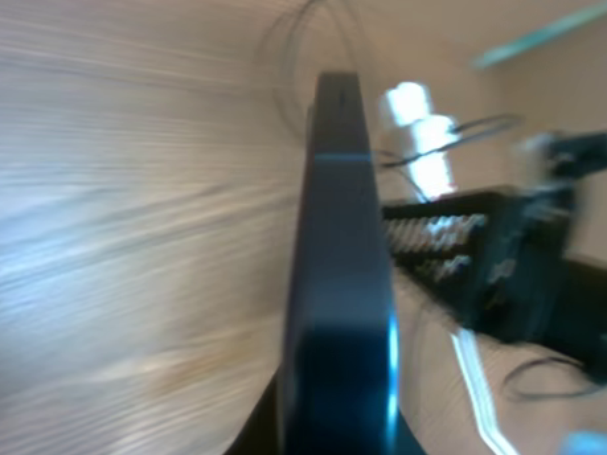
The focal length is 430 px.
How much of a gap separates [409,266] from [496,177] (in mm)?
682

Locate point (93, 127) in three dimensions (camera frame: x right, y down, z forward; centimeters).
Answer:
(-15.0, -7.1, 31.0)

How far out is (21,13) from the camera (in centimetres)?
29.4

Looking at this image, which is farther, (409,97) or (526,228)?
(409,97)

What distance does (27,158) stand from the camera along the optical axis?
277 millimetres

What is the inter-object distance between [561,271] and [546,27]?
0.82m

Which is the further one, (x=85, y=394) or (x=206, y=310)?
(x=206, y=310)

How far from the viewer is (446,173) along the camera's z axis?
24.56 inches

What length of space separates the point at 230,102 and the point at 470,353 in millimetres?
482

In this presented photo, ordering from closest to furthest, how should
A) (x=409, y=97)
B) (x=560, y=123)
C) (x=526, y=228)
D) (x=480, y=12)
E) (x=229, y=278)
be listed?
1. (x=526, y=228)
2. (x=229, y=278)
3. (x=409, y=97)
4. (x=480, y=12)
5. (x=560, y=123)

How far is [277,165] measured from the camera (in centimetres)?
42.7

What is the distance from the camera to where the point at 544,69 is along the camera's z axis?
89.0cm

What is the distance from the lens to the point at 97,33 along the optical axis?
32.7cm

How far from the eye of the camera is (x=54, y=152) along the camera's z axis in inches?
11.39

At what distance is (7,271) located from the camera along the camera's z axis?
0.844 ft

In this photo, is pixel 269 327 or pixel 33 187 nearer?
pixel 33 187

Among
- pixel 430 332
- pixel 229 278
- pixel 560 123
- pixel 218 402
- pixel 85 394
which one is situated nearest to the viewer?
pixel 85 394

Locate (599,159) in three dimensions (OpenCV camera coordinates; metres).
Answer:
(0.168, -0.039, 0.237)

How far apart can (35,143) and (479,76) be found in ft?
2.74

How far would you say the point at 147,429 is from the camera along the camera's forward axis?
0.29 m

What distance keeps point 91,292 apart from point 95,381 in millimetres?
57

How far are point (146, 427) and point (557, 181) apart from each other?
0.30 m

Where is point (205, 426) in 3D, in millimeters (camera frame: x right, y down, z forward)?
(-73, 149, 321)
